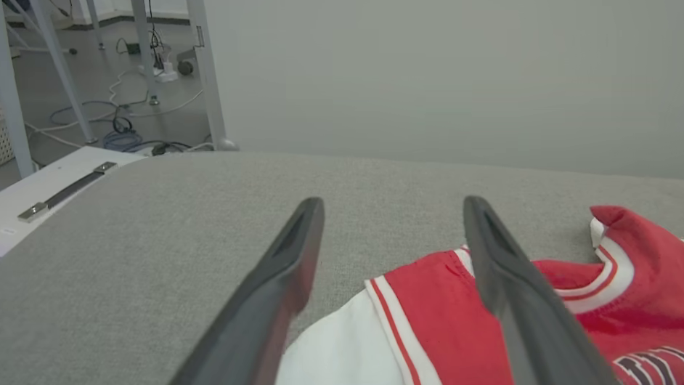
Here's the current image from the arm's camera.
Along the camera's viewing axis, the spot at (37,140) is 1.241 m out.
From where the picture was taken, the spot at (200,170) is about 0.423 m away.
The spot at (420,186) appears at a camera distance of 0.384 m.
